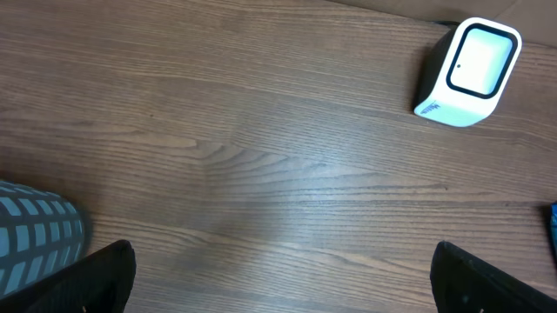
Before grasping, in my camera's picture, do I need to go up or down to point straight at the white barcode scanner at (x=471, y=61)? up
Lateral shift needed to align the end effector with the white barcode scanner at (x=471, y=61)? right: 248 mm
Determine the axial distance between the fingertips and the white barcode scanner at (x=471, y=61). ~310 mm
